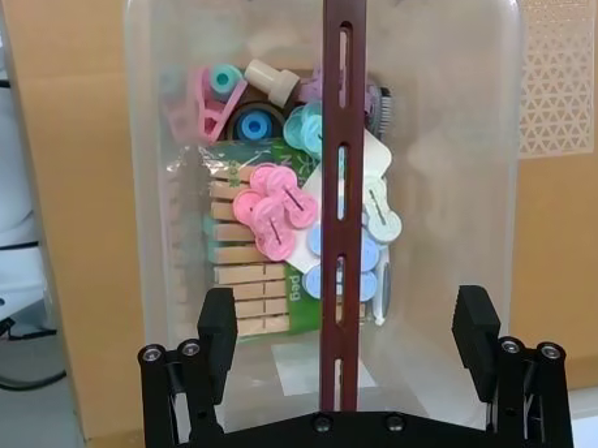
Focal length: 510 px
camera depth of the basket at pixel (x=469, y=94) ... 29.6cm
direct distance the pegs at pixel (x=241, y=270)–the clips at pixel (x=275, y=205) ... 6.1cm
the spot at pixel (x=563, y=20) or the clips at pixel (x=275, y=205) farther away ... the spot at pixel (x=563, y=20)
